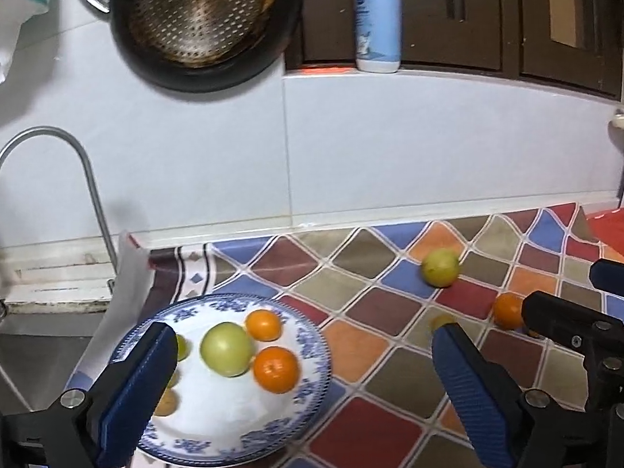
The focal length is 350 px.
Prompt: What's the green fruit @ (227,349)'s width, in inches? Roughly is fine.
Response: 2 inches

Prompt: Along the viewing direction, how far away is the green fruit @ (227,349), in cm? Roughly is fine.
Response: 29 centimeters.

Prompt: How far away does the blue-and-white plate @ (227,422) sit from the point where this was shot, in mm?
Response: It's 254 millimeters away.

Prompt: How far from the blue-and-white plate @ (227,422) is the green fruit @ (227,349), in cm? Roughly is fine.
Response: Best guess: 6 centimeters.

